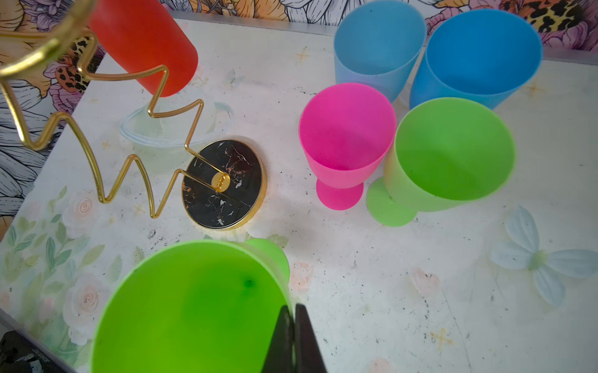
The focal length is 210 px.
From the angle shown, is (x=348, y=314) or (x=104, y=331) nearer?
(x=104, y=331)

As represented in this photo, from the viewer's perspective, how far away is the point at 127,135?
1.517 ft

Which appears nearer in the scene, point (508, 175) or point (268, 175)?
point (508, 175)

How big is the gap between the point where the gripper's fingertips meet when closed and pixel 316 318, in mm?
242

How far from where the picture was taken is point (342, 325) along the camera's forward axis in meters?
0.30

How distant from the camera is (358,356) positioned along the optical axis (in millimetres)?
284

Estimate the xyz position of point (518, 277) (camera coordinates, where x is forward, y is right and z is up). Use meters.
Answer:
(0.269, 0.290, -0.096)

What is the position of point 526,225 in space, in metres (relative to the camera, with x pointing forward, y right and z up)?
(0.279, 0.313, -0.034)

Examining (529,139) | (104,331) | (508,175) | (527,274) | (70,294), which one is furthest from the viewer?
(70,294)

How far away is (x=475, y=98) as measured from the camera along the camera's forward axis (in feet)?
0.55

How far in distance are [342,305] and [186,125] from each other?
43.1 cm

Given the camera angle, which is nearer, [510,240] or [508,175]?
[508,175]

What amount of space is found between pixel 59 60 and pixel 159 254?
0.74 meters

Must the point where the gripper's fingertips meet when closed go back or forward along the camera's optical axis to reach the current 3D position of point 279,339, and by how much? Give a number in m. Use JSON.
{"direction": "back", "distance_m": 0.022}

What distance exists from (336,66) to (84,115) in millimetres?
624

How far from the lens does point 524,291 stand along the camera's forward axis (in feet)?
0.87

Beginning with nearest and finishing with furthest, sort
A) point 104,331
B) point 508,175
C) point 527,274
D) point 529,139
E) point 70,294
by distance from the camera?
point 104,331 → point 508,175 → point 527,274 → point 529,139 → point 70,294

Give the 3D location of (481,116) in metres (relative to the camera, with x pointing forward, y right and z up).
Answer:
(0.168, 0.152, 0.061)

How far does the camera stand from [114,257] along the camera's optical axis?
1.301 ft

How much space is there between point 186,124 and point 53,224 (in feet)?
1.15

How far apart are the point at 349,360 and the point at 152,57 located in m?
0.42

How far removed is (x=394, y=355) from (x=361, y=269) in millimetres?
106

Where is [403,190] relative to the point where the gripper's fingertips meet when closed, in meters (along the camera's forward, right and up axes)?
(0.087, 0.097, 0.056)

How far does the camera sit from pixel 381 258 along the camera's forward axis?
1.001 ft

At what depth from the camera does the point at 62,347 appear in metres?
0.38

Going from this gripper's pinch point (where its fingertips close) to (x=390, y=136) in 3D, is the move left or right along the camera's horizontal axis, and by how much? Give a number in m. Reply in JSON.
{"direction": "right", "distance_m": 0.087}

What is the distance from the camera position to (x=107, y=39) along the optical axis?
0.666 ft
